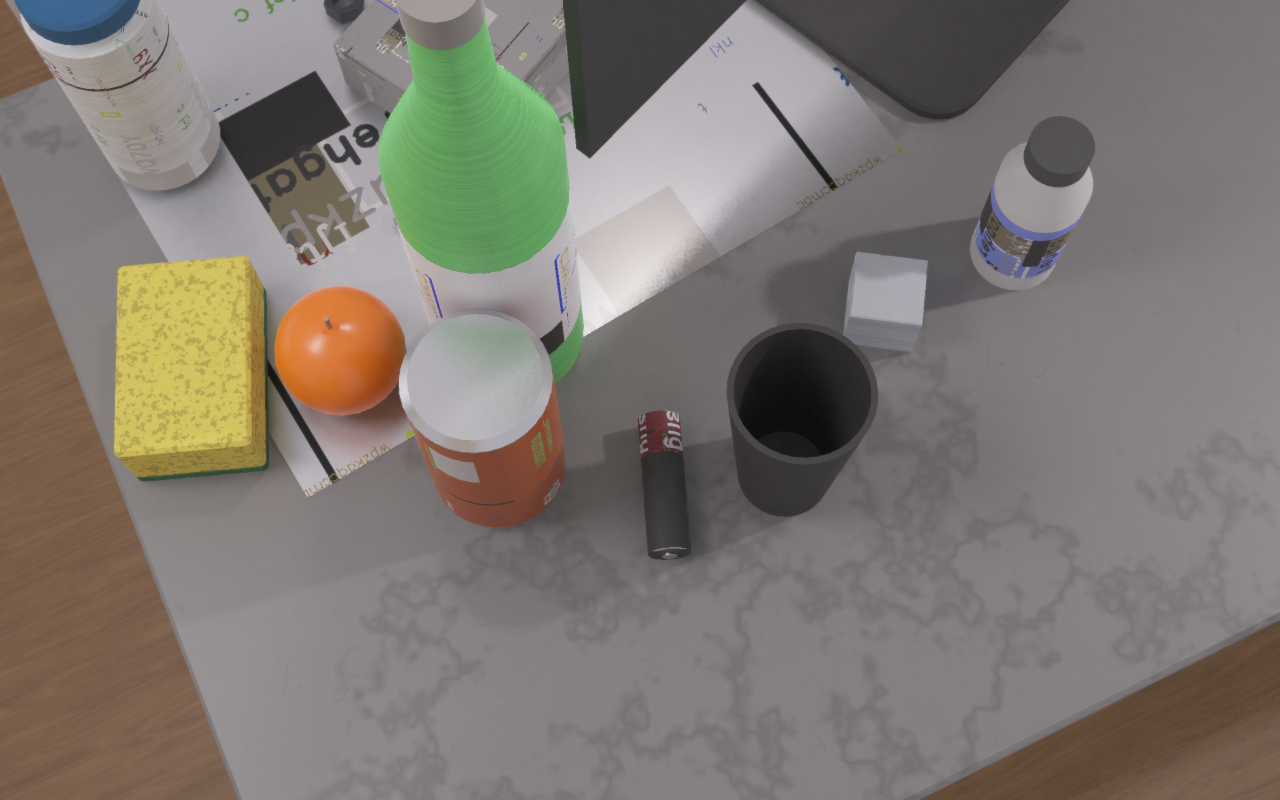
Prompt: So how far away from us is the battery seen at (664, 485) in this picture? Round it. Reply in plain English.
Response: The distance from the camera to the battery seen at (664, 485) comes out to 0.80m.

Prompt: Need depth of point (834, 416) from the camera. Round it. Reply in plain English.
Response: From the lens, point (834, 416) is about 0.78m away.

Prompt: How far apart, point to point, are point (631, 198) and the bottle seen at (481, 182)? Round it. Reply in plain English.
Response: The distance of point (631, 198) from the bottle seen at (481, 182) is about 0.24m.

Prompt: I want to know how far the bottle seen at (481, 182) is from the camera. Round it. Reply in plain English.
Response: The picture puts the bottle seen at (481, 182) at a depth of 0.64m.

